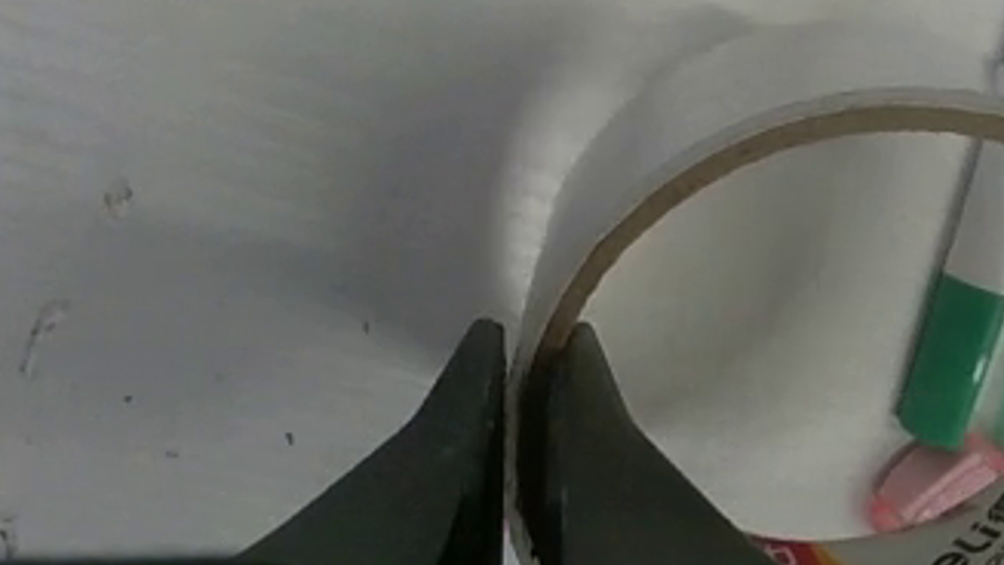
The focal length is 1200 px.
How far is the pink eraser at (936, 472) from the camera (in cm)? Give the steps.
Actual size ≈ 2.6 cm
Endpoints: (866, 513), (991, 442)
Size in pixels = √((991 − 866)² + (513 − 442)²) = 144 px
Distance = focal length × actual size ÷ size in pixels = 1200 × 2.6 ÷ 144 = 21.7 cm
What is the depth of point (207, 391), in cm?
17.4
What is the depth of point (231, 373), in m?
0.17
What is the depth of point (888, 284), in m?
0.21
